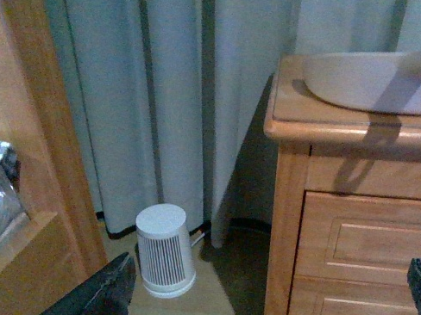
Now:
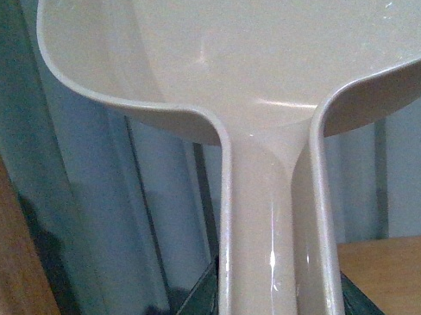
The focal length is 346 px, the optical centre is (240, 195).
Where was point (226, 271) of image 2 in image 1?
moved
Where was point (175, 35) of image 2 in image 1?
out of view
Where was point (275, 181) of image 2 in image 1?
out of view
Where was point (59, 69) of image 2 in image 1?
out of view
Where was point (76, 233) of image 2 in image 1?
[66, 33]
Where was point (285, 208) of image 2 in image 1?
out of view
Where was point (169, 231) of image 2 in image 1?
[167, 46]
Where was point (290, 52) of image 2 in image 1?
out of view
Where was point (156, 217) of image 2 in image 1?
[155, 27]
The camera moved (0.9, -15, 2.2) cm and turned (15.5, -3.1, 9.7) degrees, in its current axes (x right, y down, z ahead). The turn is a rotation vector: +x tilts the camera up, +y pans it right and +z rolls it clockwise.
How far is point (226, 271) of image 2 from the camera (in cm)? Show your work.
In image 1: it moved, so can't triangulate
Depth by eye: about 8.0 cm
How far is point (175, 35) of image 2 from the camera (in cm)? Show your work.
In image 1: out of view, so can't triangulate
Depth by eye: about 19.6 cm
